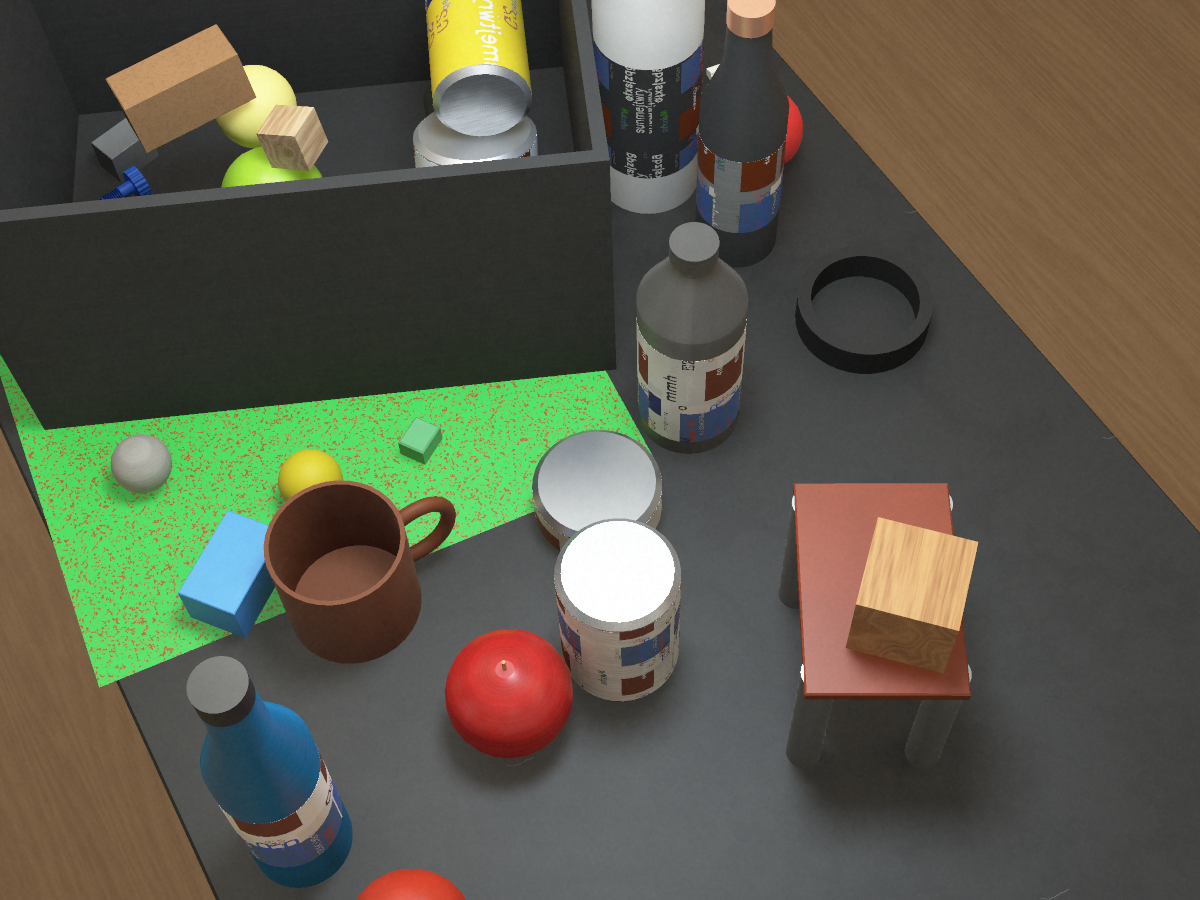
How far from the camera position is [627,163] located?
1201 mm

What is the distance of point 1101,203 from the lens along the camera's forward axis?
7.982ft

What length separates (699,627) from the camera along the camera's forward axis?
3.499 feet

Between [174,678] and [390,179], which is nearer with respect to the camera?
[390,179]

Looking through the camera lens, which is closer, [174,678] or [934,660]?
[934,660]

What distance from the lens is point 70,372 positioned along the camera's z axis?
1104 mm

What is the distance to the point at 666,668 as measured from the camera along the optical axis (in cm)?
102.7

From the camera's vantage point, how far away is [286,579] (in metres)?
1.06

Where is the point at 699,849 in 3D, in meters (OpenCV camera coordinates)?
(0.059, 0.238, 0.991)

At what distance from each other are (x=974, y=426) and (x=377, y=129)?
0.51 m

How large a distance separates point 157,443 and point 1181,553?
0.68 m

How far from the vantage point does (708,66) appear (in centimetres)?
132.1

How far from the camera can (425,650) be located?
41.86 inches

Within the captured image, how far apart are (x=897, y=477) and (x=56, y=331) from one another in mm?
558

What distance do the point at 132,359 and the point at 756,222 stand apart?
0.44 metres

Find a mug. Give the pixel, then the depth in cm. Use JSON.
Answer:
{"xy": [345, 562], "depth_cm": 109.3}

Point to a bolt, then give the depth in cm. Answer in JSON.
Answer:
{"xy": [130, 185], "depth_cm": 124.7}

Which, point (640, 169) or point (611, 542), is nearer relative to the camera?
point (611, 542)

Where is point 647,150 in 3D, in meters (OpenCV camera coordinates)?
(0.034, -0.213, 1.184)
